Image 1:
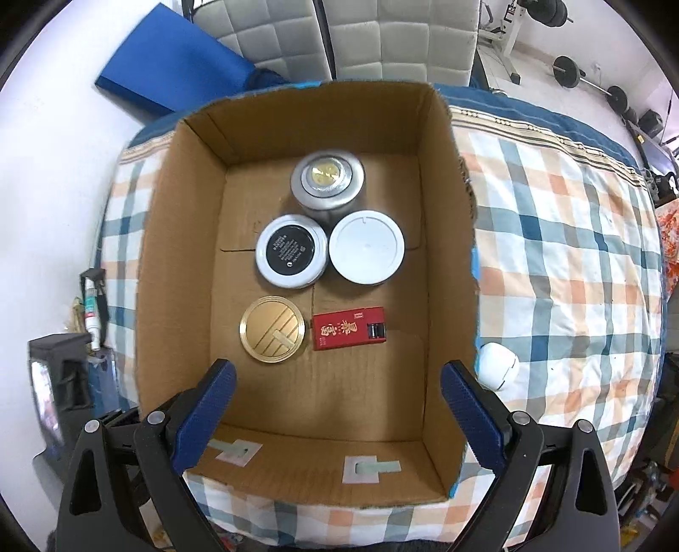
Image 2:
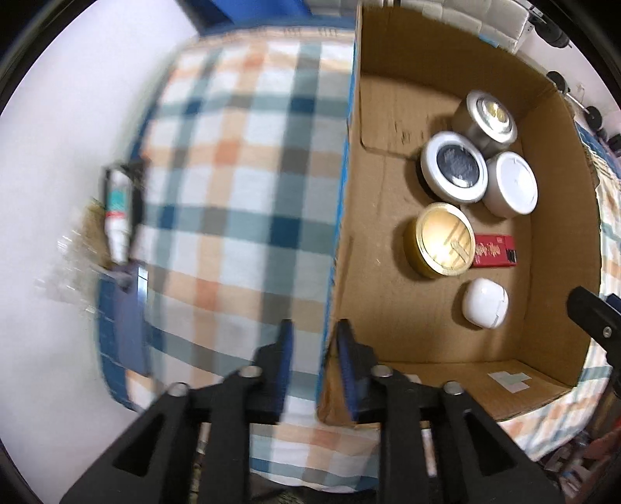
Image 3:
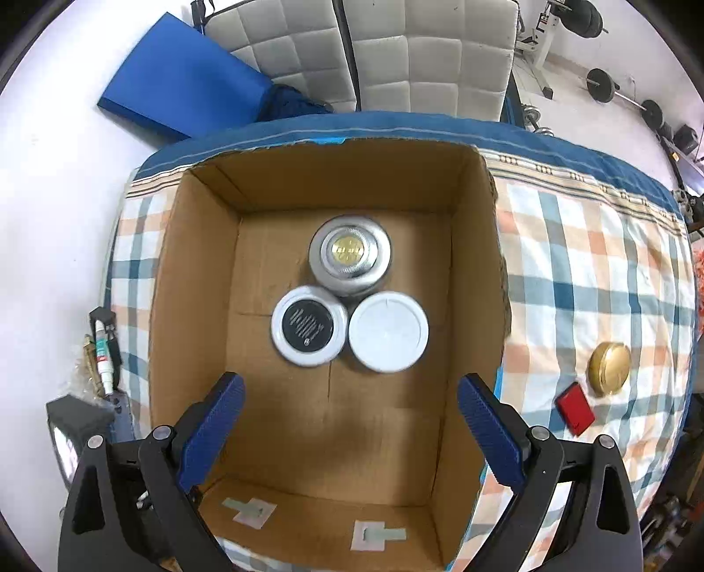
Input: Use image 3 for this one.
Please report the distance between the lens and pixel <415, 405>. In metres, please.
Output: 0.242 metres.
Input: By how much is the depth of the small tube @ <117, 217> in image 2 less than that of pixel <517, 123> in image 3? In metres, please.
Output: 0.657 metres.
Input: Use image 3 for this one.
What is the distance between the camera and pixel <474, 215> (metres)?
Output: 0.180 metres.
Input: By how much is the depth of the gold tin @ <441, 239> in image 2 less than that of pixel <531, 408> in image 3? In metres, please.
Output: 0.054 metres.
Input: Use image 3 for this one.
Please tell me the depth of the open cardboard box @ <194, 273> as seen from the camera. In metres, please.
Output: 0.222 metres.
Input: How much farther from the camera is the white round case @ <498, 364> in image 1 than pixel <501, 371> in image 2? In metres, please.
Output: 0.058 metres.
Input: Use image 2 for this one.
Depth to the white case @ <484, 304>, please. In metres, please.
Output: 0.170 metres.
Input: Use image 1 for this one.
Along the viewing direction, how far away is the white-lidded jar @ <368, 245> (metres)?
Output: 0.224 metres.
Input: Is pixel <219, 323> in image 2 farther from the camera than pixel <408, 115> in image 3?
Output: No.
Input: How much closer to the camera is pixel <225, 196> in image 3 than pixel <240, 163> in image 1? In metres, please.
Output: 0.040 metres.
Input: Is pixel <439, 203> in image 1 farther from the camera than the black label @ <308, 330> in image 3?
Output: No.
